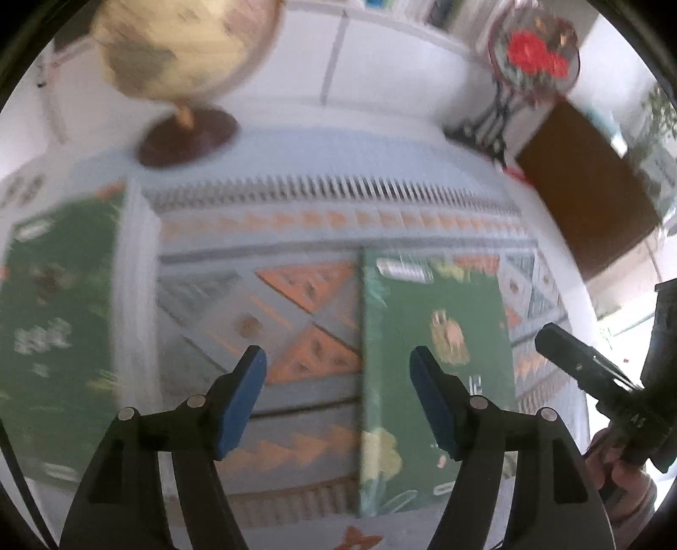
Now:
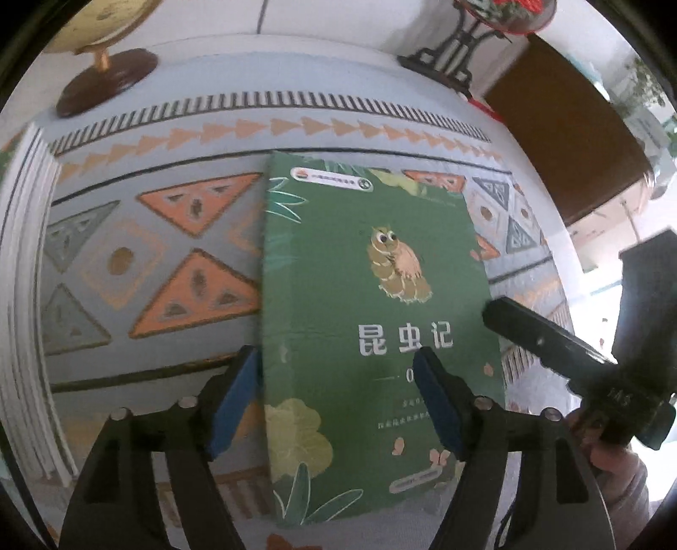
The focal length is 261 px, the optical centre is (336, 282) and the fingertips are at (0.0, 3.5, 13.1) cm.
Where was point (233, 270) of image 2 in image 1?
[342, 341]
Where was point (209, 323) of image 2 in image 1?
[326, 378]
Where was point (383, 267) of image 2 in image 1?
[440, 339]
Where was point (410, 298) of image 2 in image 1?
[456, 361]
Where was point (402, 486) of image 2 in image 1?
[442, 490]
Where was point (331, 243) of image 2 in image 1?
[407, 323]
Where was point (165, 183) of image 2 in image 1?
[277, 262]
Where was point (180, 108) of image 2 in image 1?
[276, 191]
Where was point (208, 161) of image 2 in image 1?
[312, 249]
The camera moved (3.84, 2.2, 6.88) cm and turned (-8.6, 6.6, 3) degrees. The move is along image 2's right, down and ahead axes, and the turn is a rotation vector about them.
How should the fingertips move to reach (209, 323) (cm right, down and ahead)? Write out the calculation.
In image 1: (326, 378)
Lens distortion: too large to triangulate
Estimated depth ~ 12.0 cm
Right of the camera ~ -6.4 cm
Down from the camera ~ 2.1 cm
Offset = (right, down, depth) - fingertips = (-6.4, 2.1, 12.0) - (0.0, 3.5, 13.1) = (-6.4, -1.4, -1.1) cm
Would closing now pinch that exact spot? no
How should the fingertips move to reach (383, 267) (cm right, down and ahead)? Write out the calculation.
In image 1: (440, 339)
Lens distortion: too large to triangulate
Estimated depth ~ 15.7 cm
Right of the camera = (x - centre x) * depth / focal length = (383 - 336) * 15.7 / 261 = 2.8 cm
Down from the camera = (y - centre y) * depth / focal length = (267 - 282) * 15.7 / 261 = -0.9 cm
Offset = (right, down, depth) - fingertips = (2.8, -0.9, 15.7) - (0.0, 3.5, 13.1) = (2.8, -4.4, 2.6) cm
Would closing now pinch that exact spot? no
